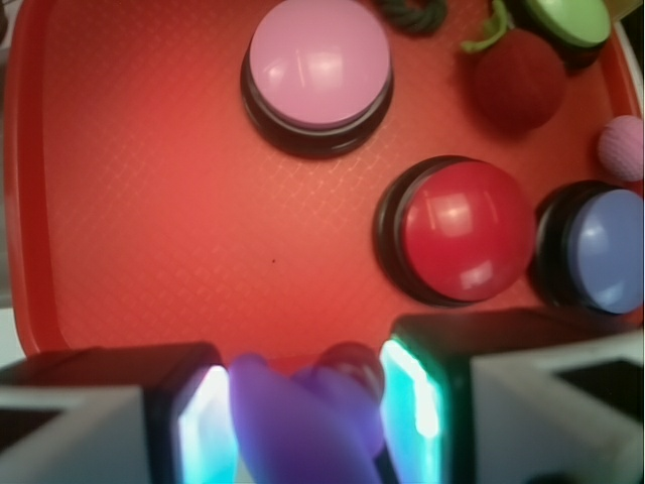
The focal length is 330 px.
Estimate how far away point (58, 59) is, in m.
0.19
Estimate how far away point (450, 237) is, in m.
0.17
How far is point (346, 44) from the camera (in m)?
0.16
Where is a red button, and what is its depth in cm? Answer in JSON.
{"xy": [467, 224], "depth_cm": 16.5}
